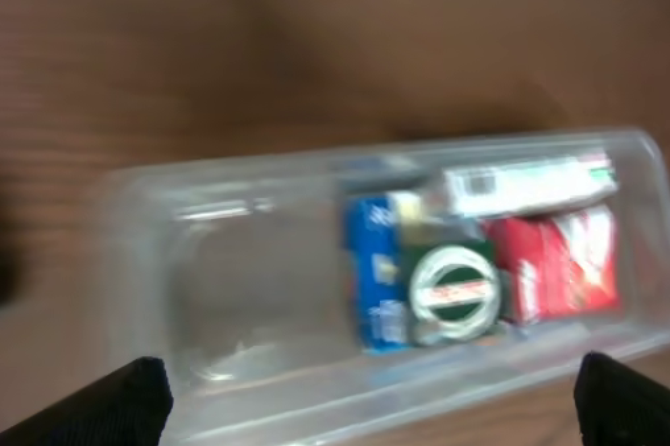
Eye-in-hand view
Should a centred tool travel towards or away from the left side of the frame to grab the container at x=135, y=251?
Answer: towards
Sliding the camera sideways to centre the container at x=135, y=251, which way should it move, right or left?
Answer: left
